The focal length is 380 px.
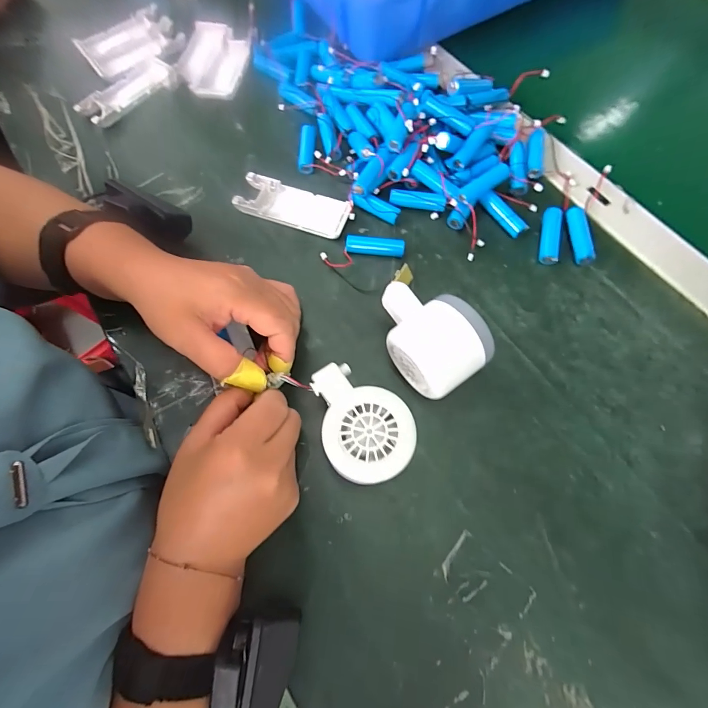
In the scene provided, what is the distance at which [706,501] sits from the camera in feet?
0.88

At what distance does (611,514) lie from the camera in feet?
0.88

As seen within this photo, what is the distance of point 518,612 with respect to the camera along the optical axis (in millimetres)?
248

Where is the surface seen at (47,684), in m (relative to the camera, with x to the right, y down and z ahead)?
(-0.142, 0.152, 0.173)

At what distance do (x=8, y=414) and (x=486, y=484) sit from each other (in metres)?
0.31

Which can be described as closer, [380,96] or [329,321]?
[329,321]

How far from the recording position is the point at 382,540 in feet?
0.86

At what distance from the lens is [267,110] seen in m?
0.39

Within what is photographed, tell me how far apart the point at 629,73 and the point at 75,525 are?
75.4 cm

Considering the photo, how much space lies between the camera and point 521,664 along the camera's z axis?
0.784 feet

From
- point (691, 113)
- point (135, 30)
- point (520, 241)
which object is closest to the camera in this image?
point (520, 241)

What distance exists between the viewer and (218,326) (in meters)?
0.25

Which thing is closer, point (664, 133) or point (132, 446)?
point (132, 446)

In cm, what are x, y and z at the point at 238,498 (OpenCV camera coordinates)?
(-6.6, 8.1, 21.5)

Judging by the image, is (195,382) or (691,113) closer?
(195,382)

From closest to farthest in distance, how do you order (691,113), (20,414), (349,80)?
(20,414) → (349,80) → (691,113)

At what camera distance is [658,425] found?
28.6 cm

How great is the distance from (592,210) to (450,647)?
1.198ft

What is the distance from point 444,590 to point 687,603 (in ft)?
0.50

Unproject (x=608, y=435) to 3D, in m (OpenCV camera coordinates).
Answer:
(0.186, 0.059, 0.285)

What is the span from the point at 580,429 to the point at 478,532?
107 millimetres

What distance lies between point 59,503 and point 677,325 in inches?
18.06

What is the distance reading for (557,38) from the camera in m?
0.47
